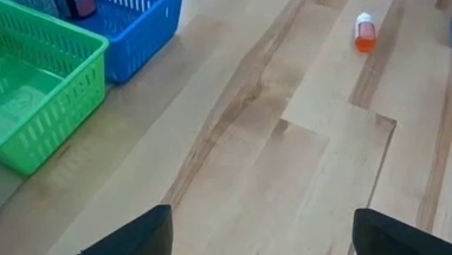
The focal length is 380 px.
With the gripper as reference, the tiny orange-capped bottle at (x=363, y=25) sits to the right.
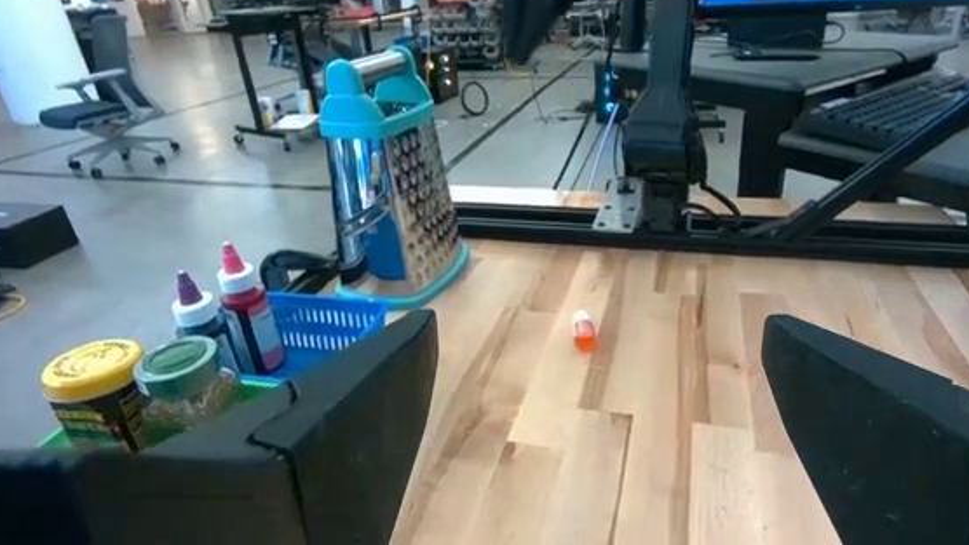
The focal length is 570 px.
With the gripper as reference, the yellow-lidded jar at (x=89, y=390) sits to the left.
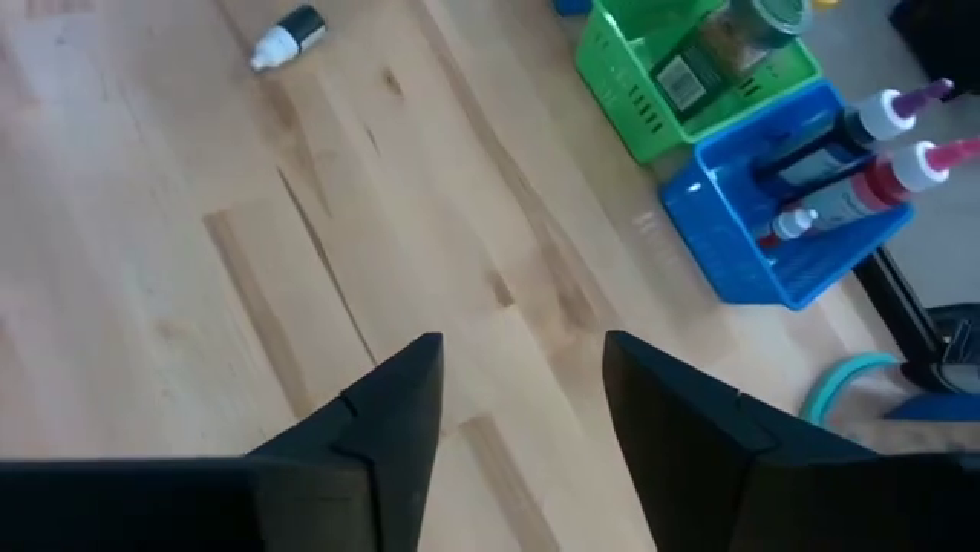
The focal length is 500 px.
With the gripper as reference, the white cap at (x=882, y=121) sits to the right.
